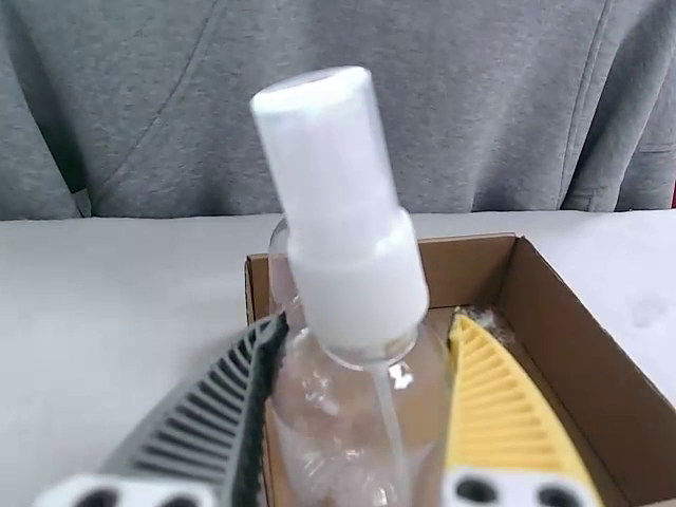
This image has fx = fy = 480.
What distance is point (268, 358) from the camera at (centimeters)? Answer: 11.3 cm
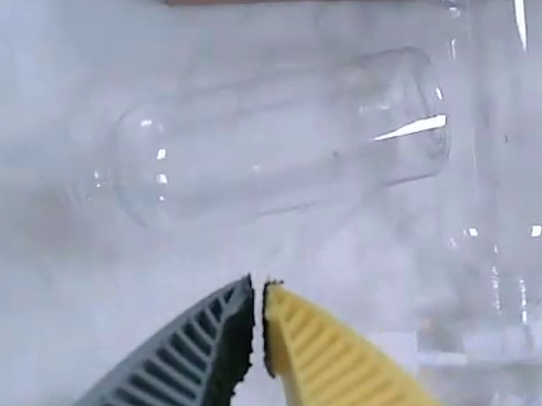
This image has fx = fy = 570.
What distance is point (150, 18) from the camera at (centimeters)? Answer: 20.2 cm
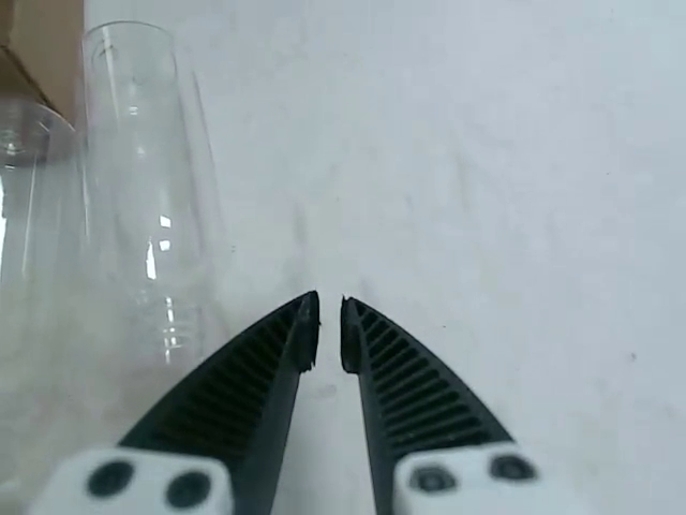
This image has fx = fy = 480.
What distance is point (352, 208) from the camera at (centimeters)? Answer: 20.1 cm
